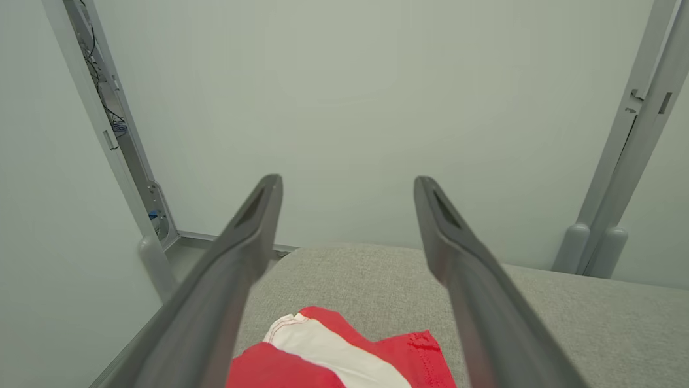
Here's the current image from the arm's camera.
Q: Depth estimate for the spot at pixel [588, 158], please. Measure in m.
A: Roughly 0.543 m.
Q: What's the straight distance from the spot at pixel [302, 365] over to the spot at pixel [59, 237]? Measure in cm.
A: Just about 46.6 cm.
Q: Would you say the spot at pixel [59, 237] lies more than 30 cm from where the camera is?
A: Yes
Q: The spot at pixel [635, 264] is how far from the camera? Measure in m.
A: It's roughly 0.629 m from the lens.
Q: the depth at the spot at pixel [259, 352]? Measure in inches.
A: Looks like 9.0 in.
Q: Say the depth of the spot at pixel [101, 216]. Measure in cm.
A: 50.4 cm, roughly.
